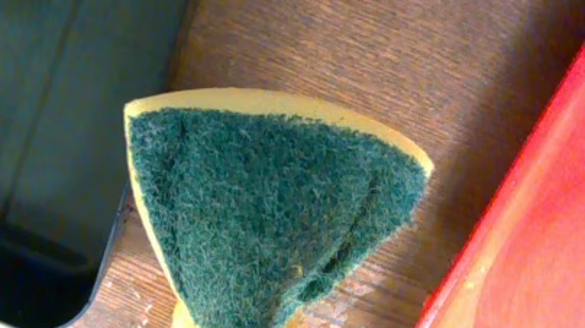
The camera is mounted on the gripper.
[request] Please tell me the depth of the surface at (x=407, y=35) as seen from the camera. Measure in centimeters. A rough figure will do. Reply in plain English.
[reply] From where the picture was taken, the surface at (x=407, y=35) is about 18 cm away.
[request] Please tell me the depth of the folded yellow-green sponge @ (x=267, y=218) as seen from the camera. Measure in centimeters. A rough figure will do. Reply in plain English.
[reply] From where the picture was taken, the folded yellow-green sponge @ (x=267, y=218) is about 8 cm away.
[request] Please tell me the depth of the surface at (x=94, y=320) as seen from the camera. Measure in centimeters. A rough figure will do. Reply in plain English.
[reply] From where the picture was taken, the surface at (x=94, y=320) is about 20 cm away.
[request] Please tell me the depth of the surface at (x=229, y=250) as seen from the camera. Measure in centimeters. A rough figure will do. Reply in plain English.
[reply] From where the picture was taken, the surface at (x=229, y=250) is about 8 cm away.
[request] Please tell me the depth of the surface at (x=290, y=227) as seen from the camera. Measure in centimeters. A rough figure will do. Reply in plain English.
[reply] From where the picture was taken, the surface at (x=290, y=227) is about 8 cm away.
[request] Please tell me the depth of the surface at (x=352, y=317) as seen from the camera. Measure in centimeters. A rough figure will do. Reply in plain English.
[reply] From where the picture was taken, the surface at (x=352, y=317) is about 20 cm away.
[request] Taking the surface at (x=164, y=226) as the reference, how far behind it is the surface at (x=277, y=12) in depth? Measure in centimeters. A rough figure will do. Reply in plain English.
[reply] From the viewpoint, the surface at (x=277, y=12) is farther than the surface at (x=164, y=226) by approximately 10 cm.
